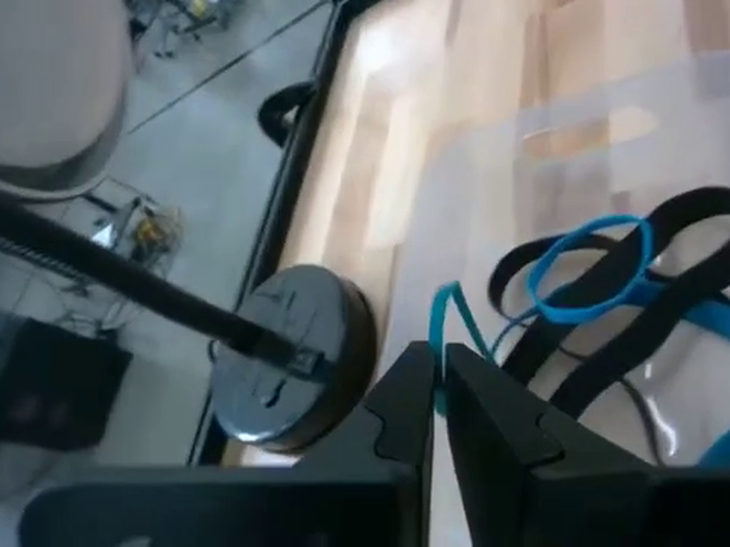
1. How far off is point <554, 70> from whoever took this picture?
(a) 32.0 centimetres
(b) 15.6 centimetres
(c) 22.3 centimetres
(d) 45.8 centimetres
(a)
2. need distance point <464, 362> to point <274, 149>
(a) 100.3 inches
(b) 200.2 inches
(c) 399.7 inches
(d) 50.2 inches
(a)
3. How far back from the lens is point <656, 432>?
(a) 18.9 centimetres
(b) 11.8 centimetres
(a)
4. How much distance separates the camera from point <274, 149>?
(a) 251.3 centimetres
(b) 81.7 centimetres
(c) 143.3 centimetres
(a)
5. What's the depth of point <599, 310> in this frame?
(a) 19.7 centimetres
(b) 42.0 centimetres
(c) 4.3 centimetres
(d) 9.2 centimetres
(a)
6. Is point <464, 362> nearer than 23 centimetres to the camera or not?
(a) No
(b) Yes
(b)
